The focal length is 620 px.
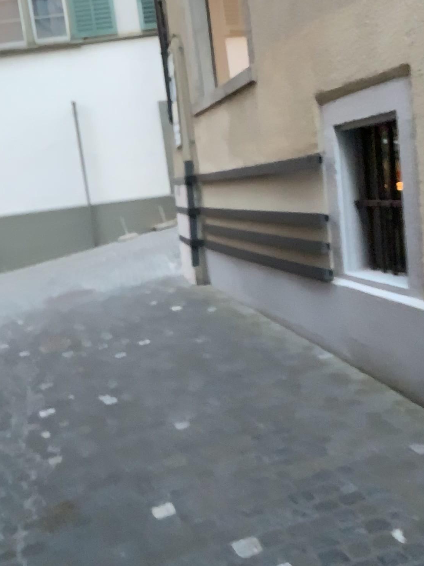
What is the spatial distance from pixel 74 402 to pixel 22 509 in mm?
1309

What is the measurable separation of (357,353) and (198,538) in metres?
1.83

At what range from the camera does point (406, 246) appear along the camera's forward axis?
3304mm

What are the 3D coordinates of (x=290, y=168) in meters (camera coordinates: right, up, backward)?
(0.57, 0.82, -4.50)

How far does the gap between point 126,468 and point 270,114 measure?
2.79m

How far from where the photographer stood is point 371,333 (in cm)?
363

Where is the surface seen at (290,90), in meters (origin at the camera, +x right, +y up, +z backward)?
(0.53, 1.28, -4.16)

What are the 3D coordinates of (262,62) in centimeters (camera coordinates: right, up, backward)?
(37, 162, -459)

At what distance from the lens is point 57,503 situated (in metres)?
2.81

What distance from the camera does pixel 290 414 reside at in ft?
11.0

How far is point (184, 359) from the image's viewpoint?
4.60m

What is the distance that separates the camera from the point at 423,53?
2.74 metres

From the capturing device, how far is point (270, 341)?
184 inches

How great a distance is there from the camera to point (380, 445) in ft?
9.30

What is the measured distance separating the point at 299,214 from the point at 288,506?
7.86ft

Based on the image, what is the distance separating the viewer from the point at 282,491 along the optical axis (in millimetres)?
2599

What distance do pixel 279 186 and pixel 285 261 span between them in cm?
58

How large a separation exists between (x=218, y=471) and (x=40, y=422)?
1481mm
